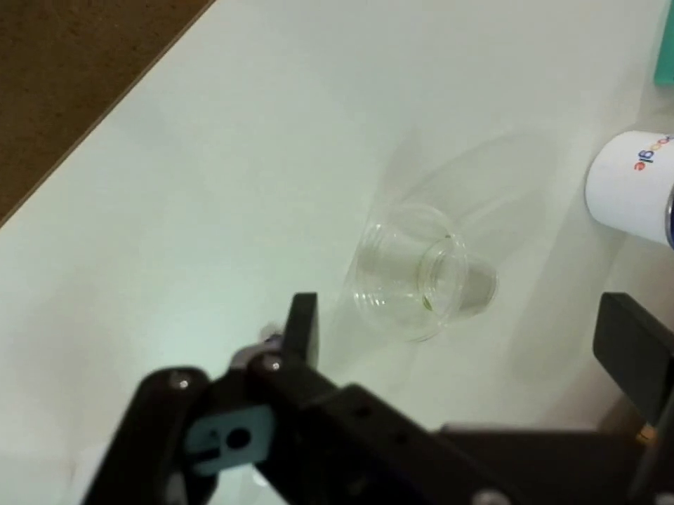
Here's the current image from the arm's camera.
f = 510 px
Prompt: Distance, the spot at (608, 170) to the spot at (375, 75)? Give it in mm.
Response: Around 239 millimeters

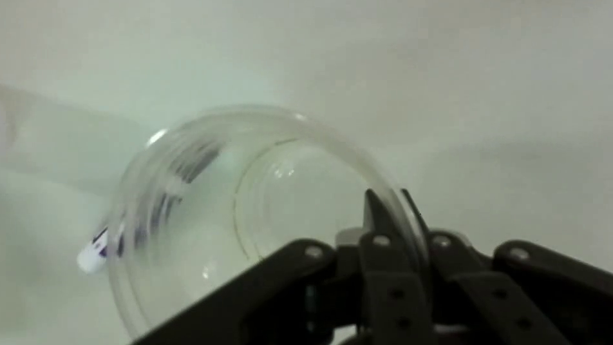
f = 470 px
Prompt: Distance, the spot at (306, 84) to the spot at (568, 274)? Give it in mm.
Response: Around 159 millimeters

